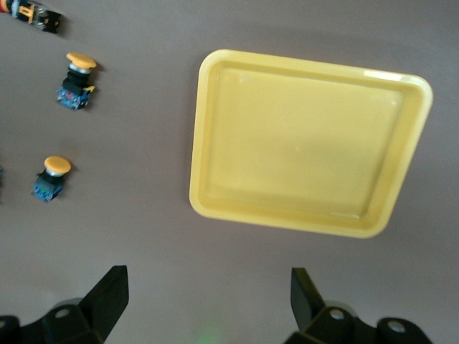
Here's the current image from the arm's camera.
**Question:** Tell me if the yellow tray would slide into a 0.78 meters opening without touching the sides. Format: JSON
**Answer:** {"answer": true}

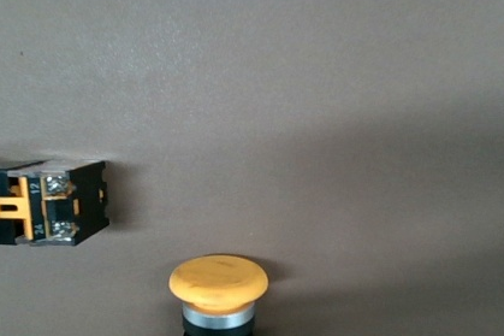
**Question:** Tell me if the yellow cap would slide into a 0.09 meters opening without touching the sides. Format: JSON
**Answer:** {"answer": true}

